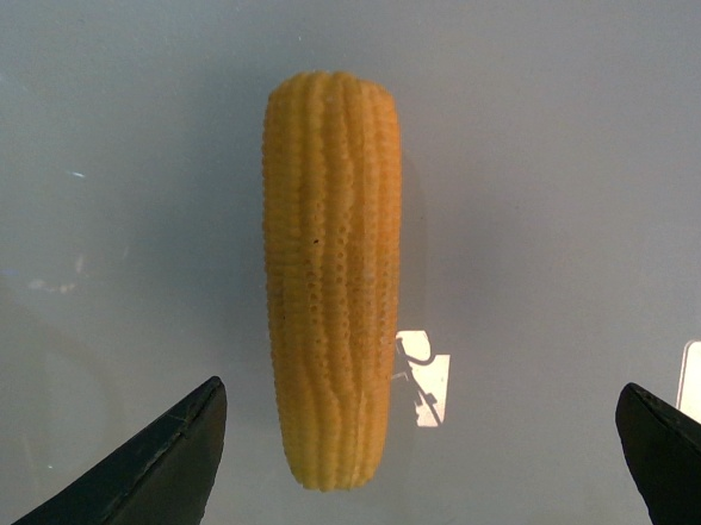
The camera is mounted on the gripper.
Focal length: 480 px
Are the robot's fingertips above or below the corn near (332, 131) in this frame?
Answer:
The robot's fingertips appear below the corn near (332, 131) in the frame.
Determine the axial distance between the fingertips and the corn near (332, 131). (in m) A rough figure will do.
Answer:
Estimated 0.09m.
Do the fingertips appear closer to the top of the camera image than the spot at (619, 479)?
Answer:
Yes.
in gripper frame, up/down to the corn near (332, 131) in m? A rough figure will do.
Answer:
0.04m up in the tool frame.
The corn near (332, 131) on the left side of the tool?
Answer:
yes
